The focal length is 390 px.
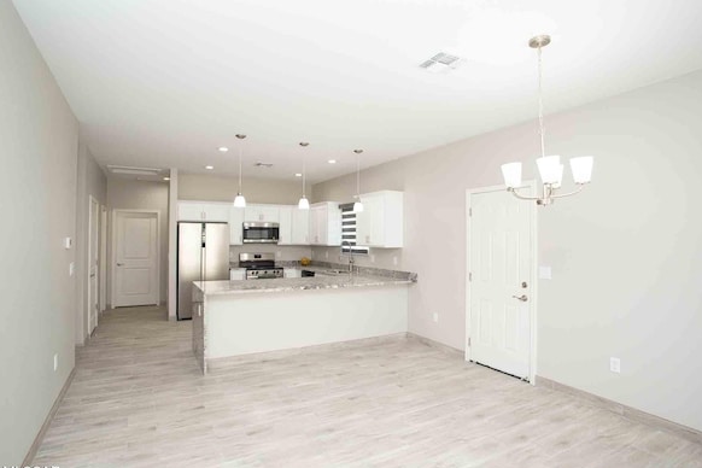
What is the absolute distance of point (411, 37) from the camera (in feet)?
8.13

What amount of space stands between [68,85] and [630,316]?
16.6ft

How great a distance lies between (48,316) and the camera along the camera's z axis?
2969 mm

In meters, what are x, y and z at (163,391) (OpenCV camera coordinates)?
(-1.81, 1.51, 3.69)

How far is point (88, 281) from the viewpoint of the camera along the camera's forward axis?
541 centimetres

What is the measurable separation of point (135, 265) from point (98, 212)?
1641mm

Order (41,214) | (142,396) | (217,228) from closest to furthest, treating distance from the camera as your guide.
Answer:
(41,214) → (142,396) → (217,228)

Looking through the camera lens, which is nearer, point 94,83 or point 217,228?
point 94,83

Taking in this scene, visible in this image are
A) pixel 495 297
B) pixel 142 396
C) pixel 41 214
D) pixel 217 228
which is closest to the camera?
pixel 41 214

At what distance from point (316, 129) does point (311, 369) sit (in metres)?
2.73

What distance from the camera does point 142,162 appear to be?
622cm

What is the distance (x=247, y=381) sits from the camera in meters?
3.99

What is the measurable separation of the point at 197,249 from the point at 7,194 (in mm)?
4836

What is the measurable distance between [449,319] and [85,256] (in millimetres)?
4953

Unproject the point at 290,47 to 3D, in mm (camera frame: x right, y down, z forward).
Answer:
(-406, -1230, 2583)

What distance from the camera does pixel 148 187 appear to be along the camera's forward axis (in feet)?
26.7

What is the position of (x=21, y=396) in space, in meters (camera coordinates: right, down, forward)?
(-2.01, 0.99, 2.31)

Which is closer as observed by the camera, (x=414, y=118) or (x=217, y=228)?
(x=414, y=118)

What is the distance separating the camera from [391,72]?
298cm

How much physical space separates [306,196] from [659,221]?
6.51 metres

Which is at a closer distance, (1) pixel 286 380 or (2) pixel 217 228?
(1) pixel 286 380

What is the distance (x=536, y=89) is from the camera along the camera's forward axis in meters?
3.31

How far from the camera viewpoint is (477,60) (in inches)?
109
